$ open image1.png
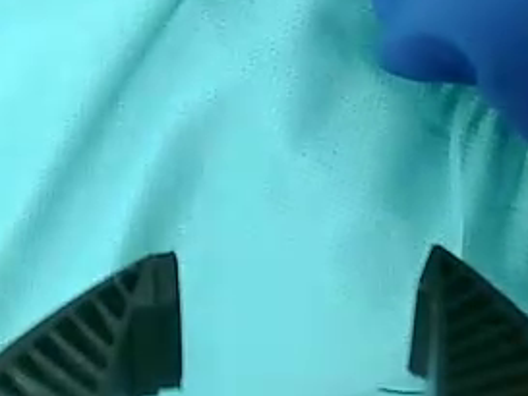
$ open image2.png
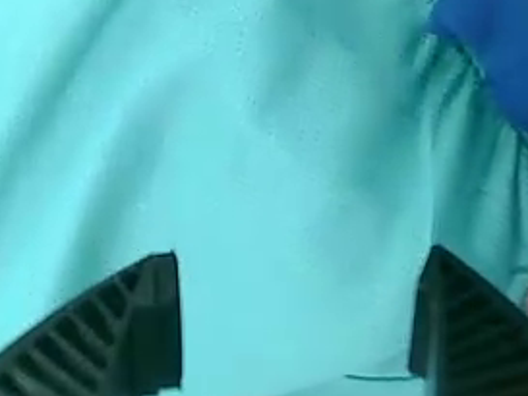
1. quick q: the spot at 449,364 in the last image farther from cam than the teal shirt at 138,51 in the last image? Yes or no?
No
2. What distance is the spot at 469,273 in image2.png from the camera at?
0.125 m
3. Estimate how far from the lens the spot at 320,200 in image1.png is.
0.191 m
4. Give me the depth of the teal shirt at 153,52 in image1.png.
0.191 m
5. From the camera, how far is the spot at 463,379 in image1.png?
0.103 m
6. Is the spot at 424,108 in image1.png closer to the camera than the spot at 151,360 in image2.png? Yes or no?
No
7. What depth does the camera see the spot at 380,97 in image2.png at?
0.179 m
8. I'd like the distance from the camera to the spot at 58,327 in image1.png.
0.111 m
